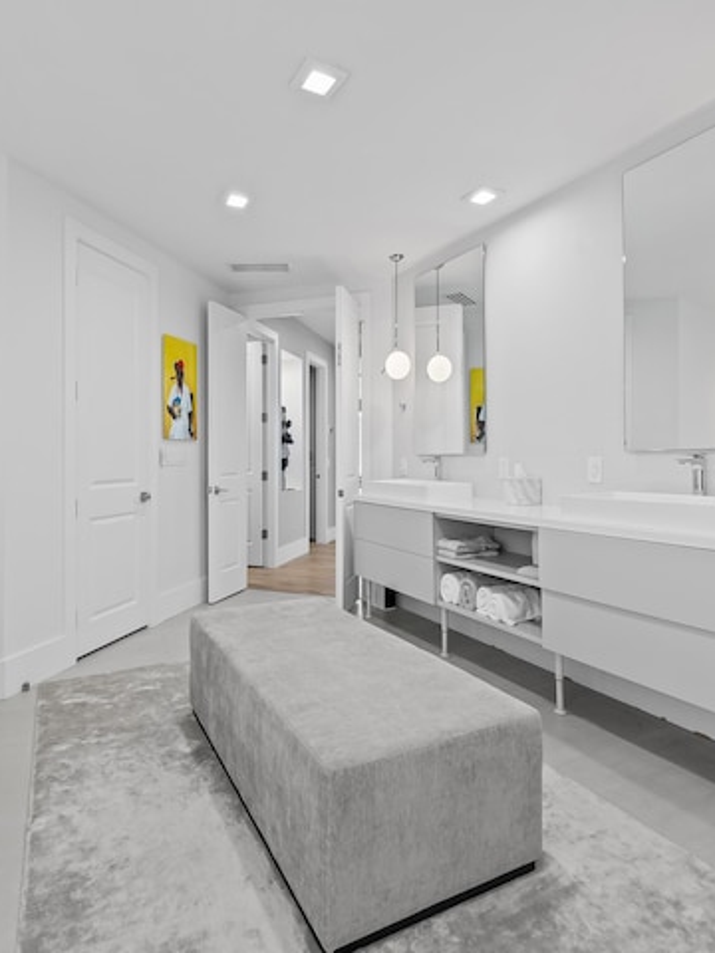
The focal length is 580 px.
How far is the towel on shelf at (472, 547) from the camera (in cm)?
322.5
